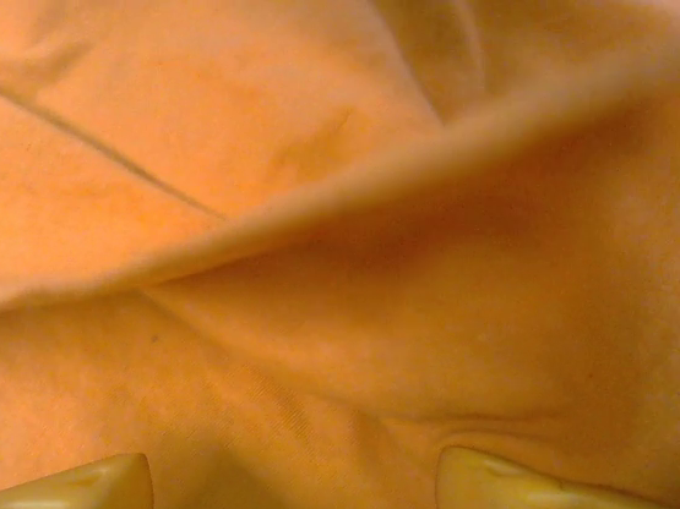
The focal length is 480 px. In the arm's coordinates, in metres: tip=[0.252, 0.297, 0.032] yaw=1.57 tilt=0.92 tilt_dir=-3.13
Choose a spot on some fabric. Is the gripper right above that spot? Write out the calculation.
Fabric: pixel (314, 245)
Spot straight below the gripper: (296, 480)
Offset right in the picture ≈ 0.006 m
Offset up in the picture ≈ 0.057 m
Picture right, in the arm's axes = (cos(yaw), sin(yaw)) = (cos(1.57), sin(1.57)) = (0.001, 1.000)
Picture up, in the arm's axes = (-sin(yaw), cos(yaw)) = (-1.000, 0.001)
Move = offset right * picture right + offset up * picture up = 0.006 * (0.001, 1.000) + 0.057 * (-1.000, 0.001) = (-0.057, 0.006) m
Goal = tip + move = (0.252, 0.297) + (-0.057, 0.006) = (0.195, 0.303) m
Distance to move = sqrt((-0.057)^2 + 0.006^2) = 0.057 m
Lined up (within 0.02 m)? 0.057 >= 0.02, so no
